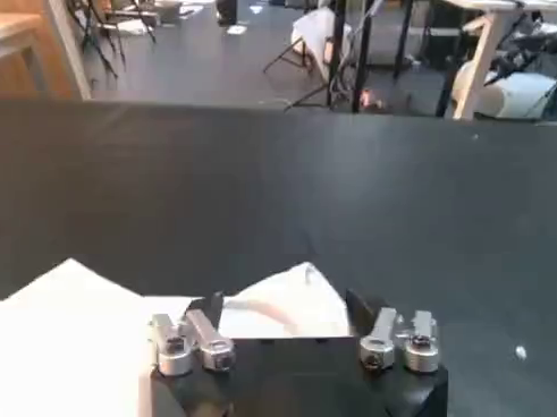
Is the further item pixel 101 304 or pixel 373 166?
pixel 373 166

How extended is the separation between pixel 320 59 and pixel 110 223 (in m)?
3.17

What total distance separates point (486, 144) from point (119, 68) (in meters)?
3.67

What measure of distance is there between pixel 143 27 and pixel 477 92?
426.6cm

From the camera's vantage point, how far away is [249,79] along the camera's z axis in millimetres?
3219

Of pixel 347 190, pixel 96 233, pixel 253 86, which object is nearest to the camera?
pixel 96 233

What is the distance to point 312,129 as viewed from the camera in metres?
0.43

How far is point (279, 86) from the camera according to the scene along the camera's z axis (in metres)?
3.10

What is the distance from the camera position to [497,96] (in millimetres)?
2350

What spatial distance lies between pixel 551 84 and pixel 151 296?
9.598ft

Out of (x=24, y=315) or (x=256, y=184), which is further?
(x=256, y=184)

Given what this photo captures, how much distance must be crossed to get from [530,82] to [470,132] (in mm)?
2463

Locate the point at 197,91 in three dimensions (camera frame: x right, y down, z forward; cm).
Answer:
(-65.3, -94.7, 298.0)

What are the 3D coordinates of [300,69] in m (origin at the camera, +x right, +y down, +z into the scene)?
(0.199, -1.296, 3.476)

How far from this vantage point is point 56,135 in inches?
15.96

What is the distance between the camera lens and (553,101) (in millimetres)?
2422

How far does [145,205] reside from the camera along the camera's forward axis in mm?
304

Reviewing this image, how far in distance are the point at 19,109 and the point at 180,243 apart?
14.15 inches

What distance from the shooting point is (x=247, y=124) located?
0.43 m

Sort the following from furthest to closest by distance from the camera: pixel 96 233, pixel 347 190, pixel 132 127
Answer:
pixel 132 127
pixel 347 190
pixel 96 233

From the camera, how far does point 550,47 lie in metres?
1.16

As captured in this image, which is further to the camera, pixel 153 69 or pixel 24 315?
pixel 153 69

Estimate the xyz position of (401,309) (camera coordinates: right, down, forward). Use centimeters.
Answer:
(7.5, 6.2, 22.7)
